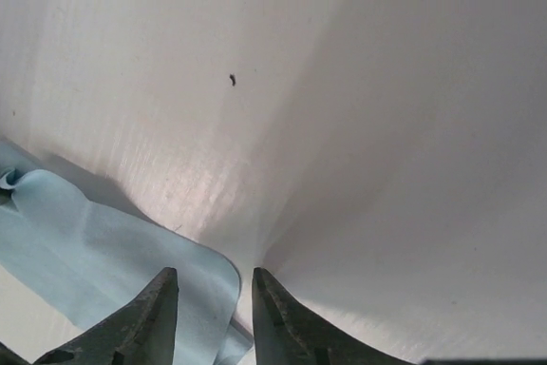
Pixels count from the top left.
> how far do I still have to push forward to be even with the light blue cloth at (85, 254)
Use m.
0.021 meters
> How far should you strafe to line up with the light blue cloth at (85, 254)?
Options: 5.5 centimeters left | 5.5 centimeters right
5.5 centimeters left
